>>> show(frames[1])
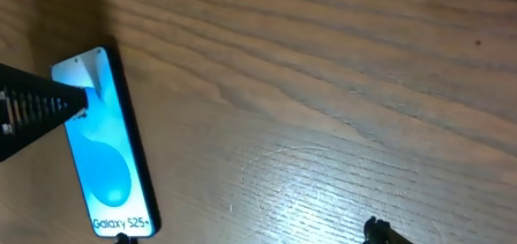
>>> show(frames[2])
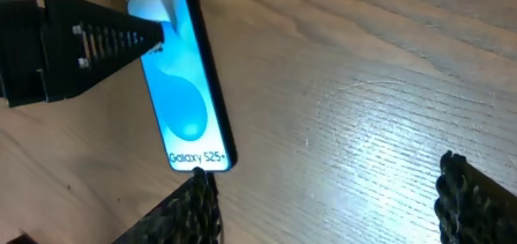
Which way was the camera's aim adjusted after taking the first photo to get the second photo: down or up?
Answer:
down
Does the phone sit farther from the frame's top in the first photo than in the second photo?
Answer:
yes
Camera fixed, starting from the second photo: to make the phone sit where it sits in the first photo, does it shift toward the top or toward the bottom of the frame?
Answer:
toward the bottom
